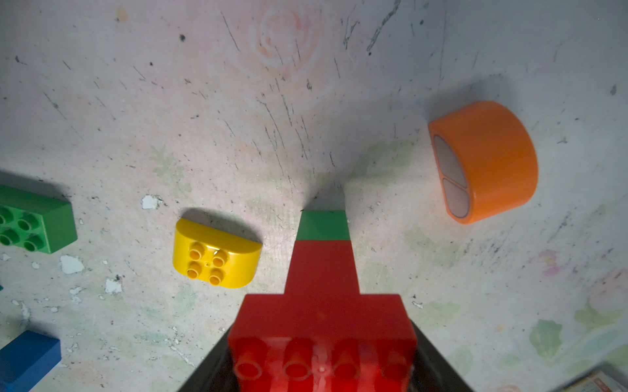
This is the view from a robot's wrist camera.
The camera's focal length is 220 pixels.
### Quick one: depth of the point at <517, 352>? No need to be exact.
~0.21 m

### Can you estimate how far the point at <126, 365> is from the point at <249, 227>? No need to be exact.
~0.22 m

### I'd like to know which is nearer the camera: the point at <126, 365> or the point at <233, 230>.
the point at <233, 230>

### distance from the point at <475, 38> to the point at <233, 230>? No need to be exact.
~0.19 m

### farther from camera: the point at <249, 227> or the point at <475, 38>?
the point at <249, 227>

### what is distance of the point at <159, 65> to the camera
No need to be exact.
~0.13 m

